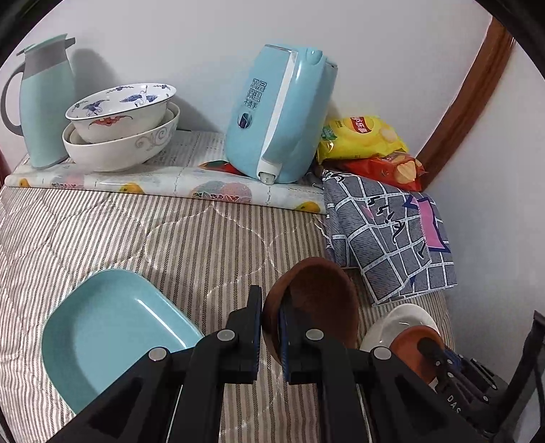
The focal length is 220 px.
the camera and pixel (408, 295) less than 16 centimetres apart? nope
Need the farther of pixel (286, 55) and pixel (134, 208) from the camera. pixel (134, 208)
Tell me whether pixel (318, 164) is closer to the camera than pixel (390, 268). nope
distance camera pixel (220, 199)
No need to be exact. Spell it out. twenty-eight centimetres
